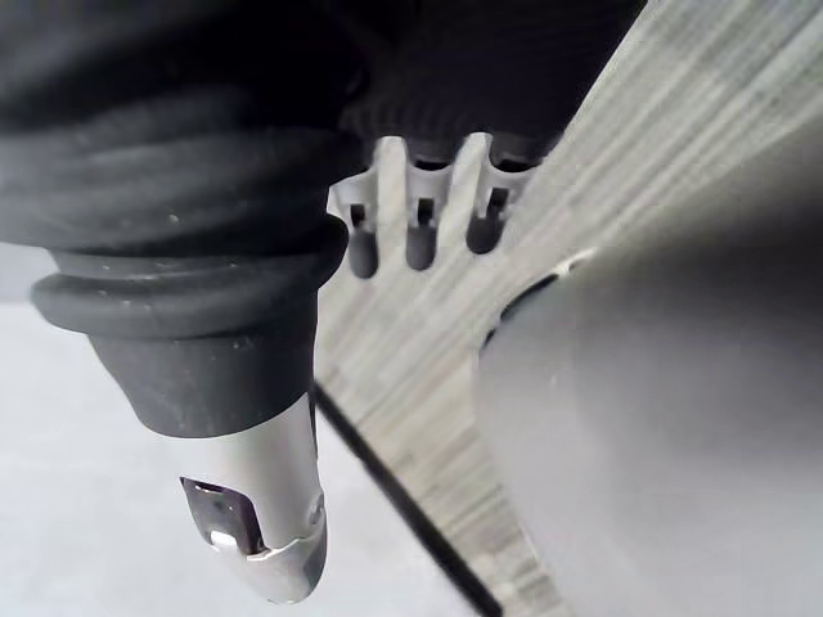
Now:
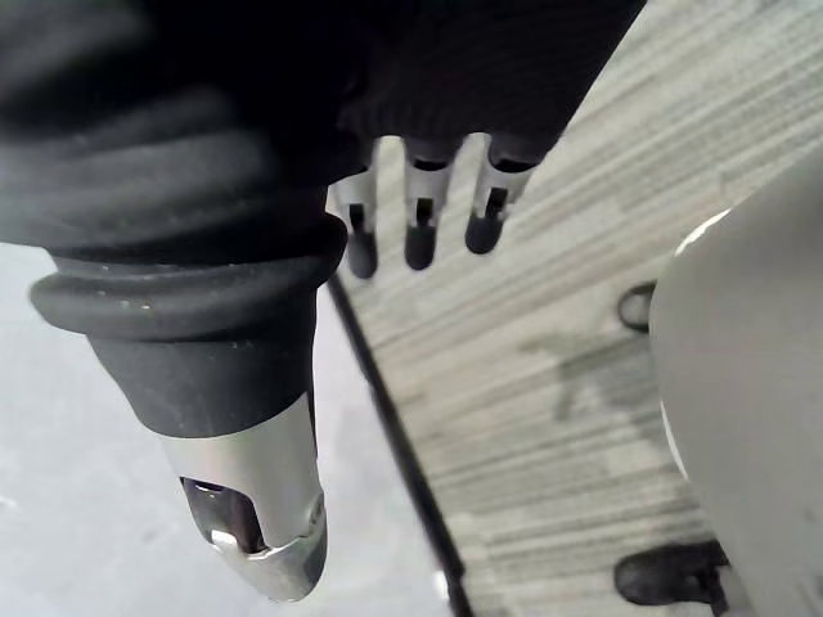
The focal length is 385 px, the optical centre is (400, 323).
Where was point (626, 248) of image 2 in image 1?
[526, 279]
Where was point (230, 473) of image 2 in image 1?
on the gripper
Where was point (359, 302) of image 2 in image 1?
[335, 386]
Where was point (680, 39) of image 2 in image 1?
hidden
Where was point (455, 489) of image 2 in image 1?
[469, 532]
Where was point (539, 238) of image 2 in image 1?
[457, 290]
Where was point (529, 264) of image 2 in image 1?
[456, 314]
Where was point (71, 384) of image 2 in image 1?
[91, 555]
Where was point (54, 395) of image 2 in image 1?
[79, 568]
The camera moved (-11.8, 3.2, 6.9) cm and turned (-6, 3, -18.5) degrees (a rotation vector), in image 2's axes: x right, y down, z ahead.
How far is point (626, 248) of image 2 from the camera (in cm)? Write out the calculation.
In image 1: (526, 279)
Lens distortion: small
With the camera's turn undone = (526, 279) rotated by (6, -3, 18.5) degrees = (519, 279)
Parallax in x = 519 - 626 = -107 px
Pixels from centre = 519 - 400 = 119 px
Depth = (focal length * move right - pixels from centre * move ahead) / parallax = (385 * (-11.8) - 119 * 6.9) / (-107) = (-4543 - 821.1) / (-107) = -5364.1 / (-107) = 50.1 cm
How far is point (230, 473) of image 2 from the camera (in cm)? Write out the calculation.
In image 1: it moves with the camera, so can't triangulate
Depth: about 6.1 cm
